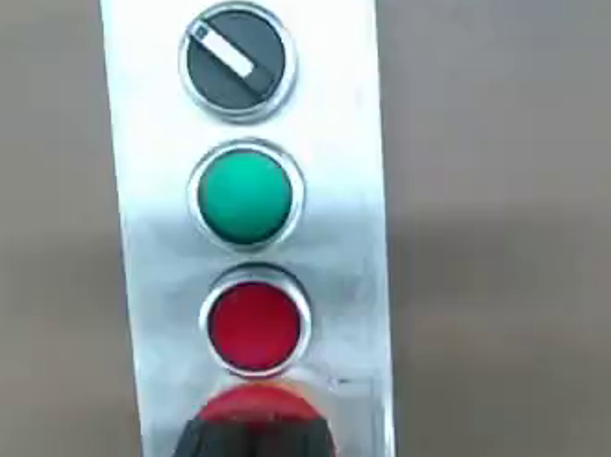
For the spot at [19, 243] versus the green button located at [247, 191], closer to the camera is the green button located at [247, 191].
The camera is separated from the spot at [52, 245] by 26.2 cm.
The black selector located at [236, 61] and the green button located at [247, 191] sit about 3.2 cm from each other.
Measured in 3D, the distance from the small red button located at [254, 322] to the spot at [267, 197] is 3.2 cm.
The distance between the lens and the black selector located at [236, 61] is 17.3 cm.
